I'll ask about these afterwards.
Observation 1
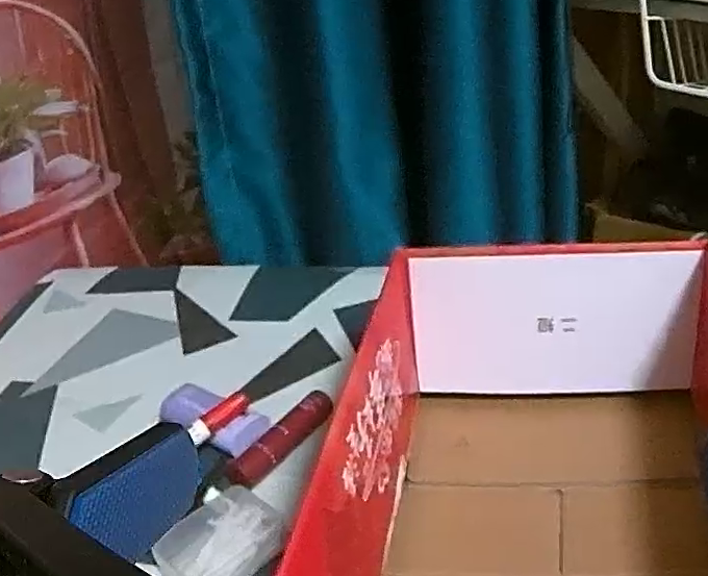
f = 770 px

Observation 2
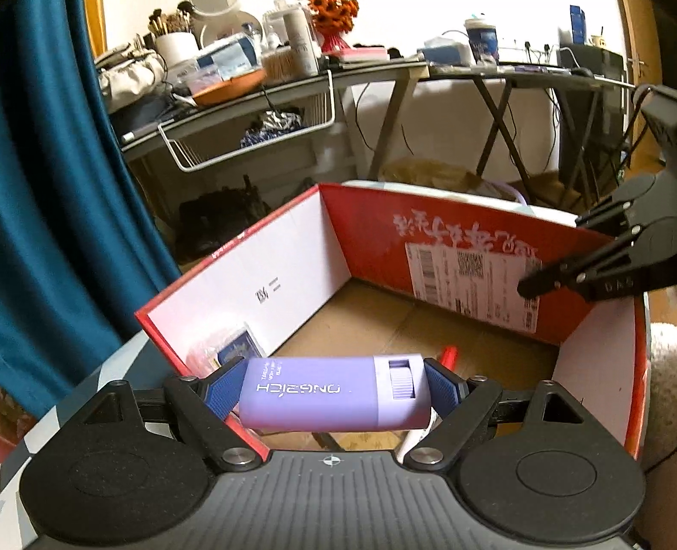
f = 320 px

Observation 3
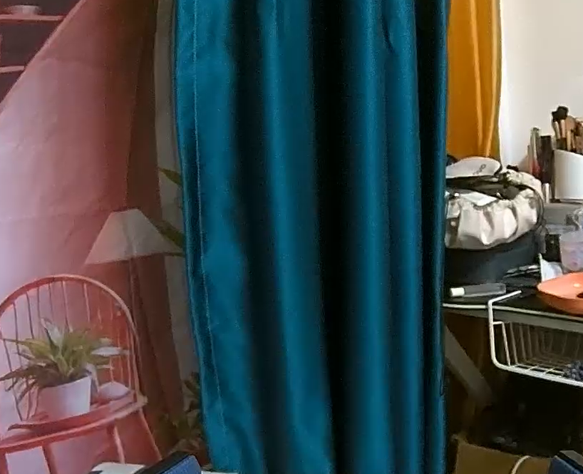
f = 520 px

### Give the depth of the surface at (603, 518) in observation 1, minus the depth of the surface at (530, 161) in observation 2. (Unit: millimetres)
-1048 mm

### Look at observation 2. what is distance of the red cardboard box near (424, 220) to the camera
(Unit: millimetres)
Roughly 272 mm

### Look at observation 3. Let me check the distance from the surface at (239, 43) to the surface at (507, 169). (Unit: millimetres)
Roughly 602 mm

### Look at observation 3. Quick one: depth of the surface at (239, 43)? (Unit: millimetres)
Roughly 756 mm

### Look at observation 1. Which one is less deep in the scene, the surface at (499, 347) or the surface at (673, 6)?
The surface at (499, 347)

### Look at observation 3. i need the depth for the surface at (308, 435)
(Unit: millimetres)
Roughly 816 mm

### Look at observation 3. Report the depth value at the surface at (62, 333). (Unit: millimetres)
Roughly 1199 mm

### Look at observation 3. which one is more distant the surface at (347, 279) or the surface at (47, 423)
The surface at (47, 423)

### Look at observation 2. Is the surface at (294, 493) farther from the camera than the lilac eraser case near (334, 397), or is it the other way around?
The lilac eraser case near (334, 397)

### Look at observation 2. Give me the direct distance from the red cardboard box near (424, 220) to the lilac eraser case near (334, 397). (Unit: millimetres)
Roughly 195 mm

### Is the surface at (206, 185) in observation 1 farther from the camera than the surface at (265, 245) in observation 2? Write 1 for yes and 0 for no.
1

